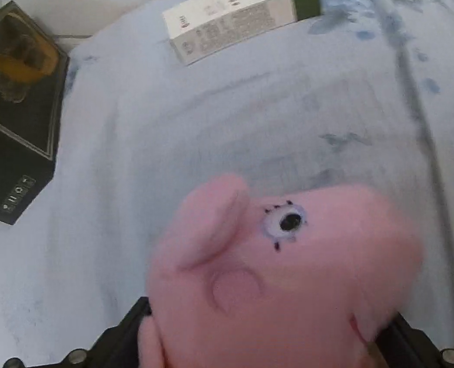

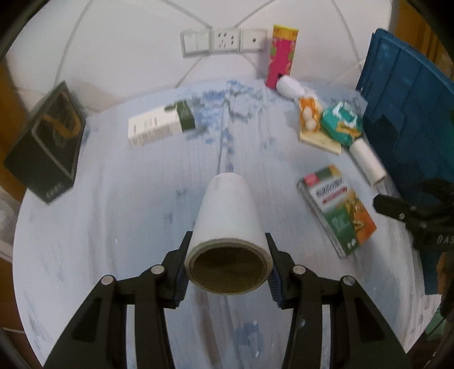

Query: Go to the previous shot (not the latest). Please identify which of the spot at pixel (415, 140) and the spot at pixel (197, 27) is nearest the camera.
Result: the spot at pixel (415, 140)
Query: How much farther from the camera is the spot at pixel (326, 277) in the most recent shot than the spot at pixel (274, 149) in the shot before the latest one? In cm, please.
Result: 3.7 cm
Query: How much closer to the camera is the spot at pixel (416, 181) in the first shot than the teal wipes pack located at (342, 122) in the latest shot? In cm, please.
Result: 16.3 cm
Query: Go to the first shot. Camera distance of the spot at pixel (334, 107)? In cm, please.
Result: 15.7 cm
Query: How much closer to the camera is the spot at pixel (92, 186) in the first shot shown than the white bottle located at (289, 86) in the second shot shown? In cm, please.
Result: 16.4 cm
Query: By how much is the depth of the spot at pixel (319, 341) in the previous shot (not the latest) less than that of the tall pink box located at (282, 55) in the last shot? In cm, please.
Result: 26.4 cm
